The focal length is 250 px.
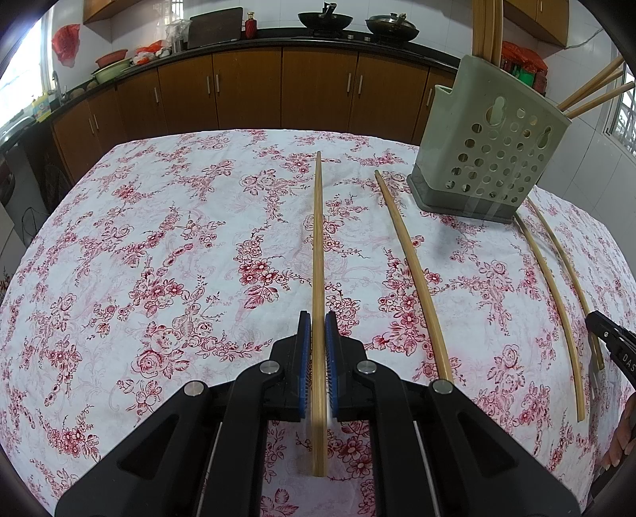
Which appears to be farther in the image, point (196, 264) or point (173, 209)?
point (173, 209)

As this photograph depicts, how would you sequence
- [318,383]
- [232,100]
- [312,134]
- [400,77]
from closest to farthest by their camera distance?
[318,383] < [312,134] < [400,77] < [232,100]

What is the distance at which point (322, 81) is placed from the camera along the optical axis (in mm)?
1002

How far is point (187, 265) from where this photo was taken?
0.146 meters

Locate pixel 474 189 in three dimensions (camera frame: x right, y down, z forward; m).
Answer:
(0.140, -0.061, 0.181)

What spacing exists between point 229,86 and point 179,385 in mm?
1390

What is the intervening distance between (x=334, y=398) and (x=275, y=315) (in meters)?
0.071

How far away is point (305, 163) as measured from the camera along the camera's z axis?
232 mm

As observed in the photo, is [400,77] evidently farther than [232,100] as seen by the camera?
No

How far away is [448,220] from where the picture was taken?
0.646ft

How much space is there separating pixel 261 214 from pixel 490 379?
0.196 metres

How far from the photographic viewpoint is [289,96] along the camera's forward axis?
3.510 ft

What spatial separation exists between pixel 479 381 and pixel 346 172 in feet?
0.683

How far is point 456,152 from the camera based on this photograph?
0.508 feet

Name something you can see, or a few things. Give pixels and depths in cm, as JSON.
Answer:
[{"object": "grey-green perforated utensil holder", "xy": [489, 158], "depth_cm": 15.3}, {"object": "bamboo chopstick", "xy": [318, 238], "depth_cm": 16.5}, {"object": "floral tablecloth", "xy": [158, 259], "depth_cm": 14.7}]

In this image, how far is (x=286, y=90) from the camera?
1043 millimetres

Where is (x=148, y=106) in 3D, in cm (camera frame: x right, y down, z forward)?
(-104.5, -93.9, 102.2)

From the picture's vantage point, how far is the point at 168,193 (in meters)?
0.193
